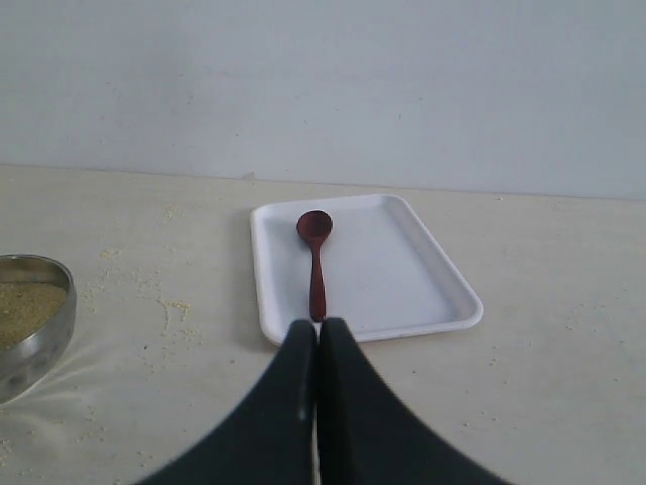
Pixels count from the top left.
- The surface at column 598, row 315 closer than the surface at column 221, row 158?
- Yes
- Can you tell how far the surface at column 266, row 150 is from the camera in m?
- Somewhere near 0.694 m.
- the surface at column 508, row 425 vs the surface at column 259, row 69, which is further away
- That would be the surface at column 259, row 69.
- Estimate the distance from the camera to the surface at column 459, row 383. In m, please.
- It's roughly 0.382 m from the lens.
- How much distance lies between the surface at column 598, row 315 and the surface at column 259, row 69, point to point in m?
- I'd say 0.466 m.
